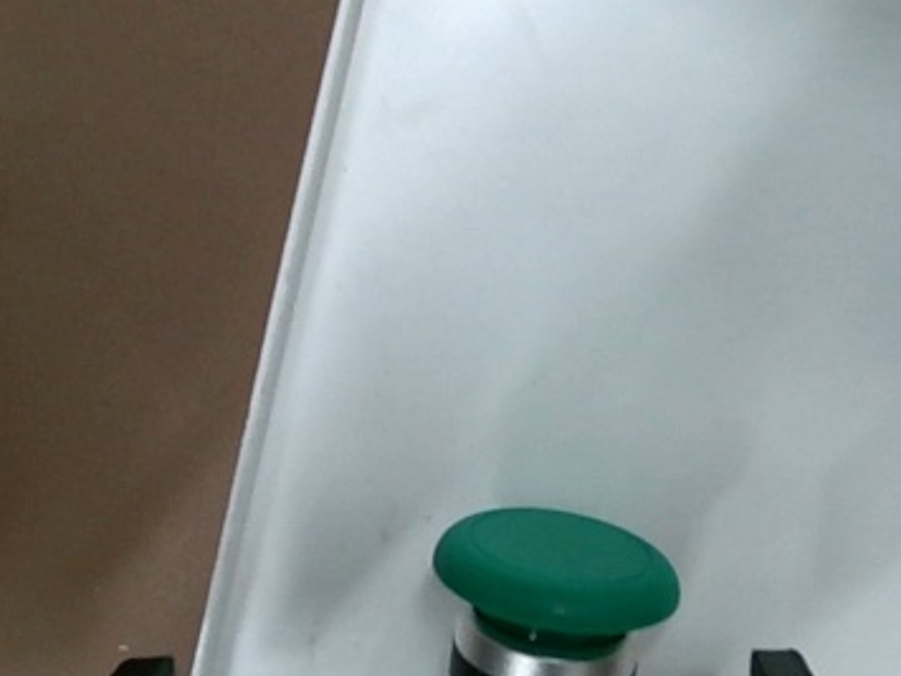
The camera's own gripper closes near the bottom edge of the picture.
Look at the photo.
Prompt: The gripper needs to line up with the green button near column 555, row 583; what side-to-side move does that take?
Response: Right by 1.4 cm.

